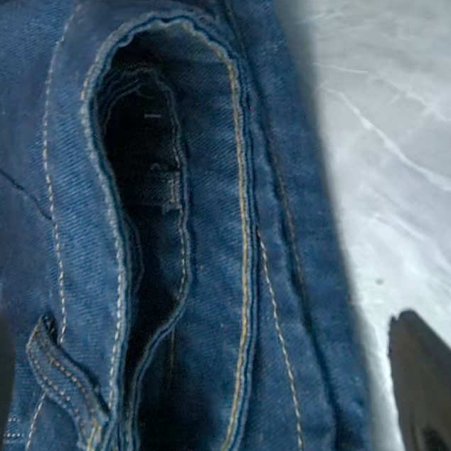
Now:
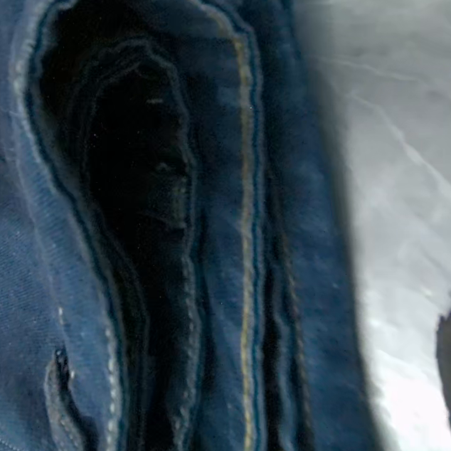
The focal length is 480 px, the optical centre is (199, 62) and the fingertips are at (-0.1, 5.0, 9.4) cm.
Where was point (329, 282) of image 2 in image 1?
[315, 210]
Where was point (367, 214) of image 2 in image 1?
[335, 168]
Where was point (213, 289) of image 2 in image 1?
[212, 241]
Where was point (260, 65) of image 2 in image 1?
[249, 79]
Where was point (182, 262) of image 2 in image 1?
[179, 233]
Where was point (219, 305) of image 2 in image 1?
[219, 250]
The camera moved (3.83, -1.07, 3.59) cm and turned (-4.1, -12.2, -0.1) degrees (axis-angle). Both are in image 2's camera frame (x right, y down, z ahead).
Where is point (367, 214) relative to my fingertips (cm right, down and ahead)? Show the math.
In image 1: (335, 168)
Lens distortion: small
Without the rotation = (335, 168) rotated by (4.1, 12.2, 0.1) degrees = (451, 140)
Parallax in x = 451 - 367 = 84 px
Pixels from centre = 451 - 199 = 252 px
Depth = (focal length · move right - pixels from centre · move ahead) / parallax = (480 · 3.83 - 252 · 3.59) / 84 = (1838.4 - 904.68) / 84 = 933.72 / 84 = 11.1 cm
Right of the camera ≈ 3.9 cm
Down from the camera ≈ 3.3 cm
From the fingertips = (right, down, depth) - fingertips = (3.9, 3.3, 11.1) - (-0.1, 5.0, 9.4) = (4.0, -1.7, 1.7) cm
Between the fingers? no
